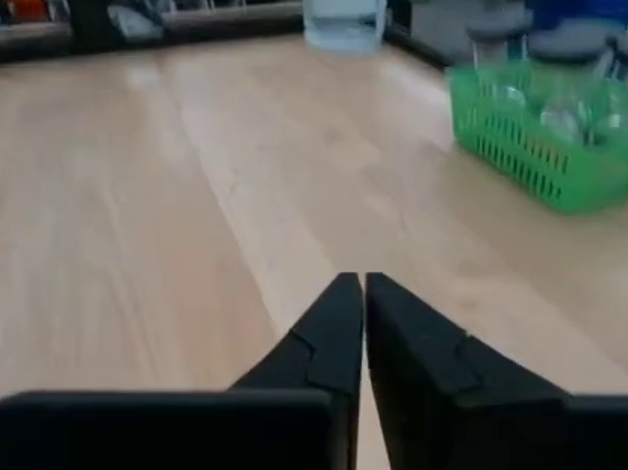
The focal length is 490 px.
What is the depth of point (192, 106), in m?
0.48
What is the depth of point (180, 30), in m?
0.64
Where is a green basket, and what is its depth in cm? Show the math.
Position in the image: (580, 177)
Opposite edges: (555, 207), (580, 77)
Apparent span = √((580 - 555)² + (207 - 77)²) = 132 px
Real span ≈ 8.6 cm
Distance = focal length × real span / apparent span = 490 × 8.6 / 132 = 31.9 cm
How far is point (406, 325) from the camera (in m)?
0.08
